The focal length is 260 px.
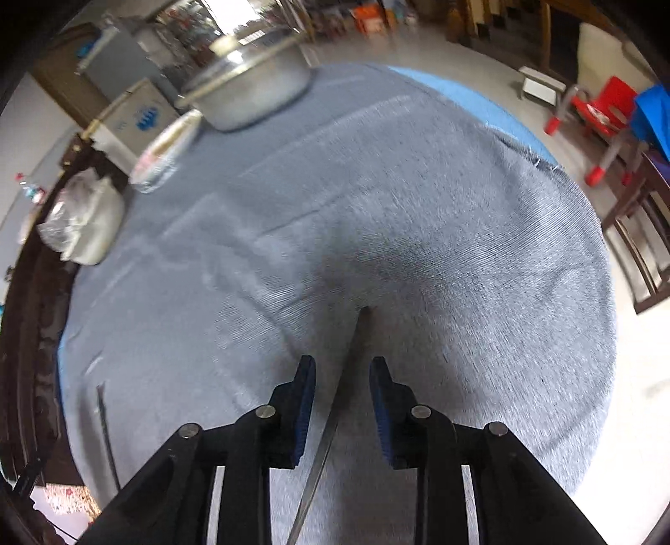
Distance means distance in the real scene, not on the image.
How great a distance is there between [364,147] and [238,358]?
0.655ft

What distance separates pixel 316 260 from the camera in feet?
0.561

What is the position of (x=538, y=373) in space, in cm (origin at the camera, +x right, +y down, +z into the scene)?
(11.0, 4.3, 10.6)

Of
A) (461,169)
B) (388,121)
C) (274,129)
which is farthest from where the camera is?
(274,129)

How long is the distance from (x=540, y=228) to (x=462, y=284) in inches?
2.91

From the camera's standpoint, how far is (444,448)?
6.0cm

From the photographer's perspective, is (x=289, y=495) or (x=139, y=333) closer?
(x=289, y=495)

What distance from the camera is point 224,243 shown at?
20.7 cm

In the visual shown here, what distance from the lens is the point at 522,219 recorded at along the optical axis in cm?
13.6

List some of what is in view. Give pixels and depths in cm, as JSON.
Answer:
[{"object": "cloth", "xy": [419, 210], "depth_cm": 16.2}]

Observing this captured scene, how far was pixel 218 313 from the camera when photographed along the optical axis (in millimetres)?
182

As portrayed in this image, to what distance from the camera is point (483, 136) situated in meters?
0.167

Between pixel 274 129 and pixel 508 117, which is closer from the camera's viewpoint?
pixel 508 117

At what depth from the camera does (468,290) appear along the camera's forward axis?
0.135 m

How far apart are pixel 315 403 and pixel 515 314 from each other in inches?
4.95

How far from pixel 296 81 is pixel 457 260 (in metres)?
0.313

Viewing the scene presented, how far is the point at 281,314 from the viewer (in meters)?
0.164

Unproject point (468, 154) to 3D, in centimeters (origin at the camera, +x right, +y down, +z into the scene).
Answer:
(10.5, -11.4, 16.7)
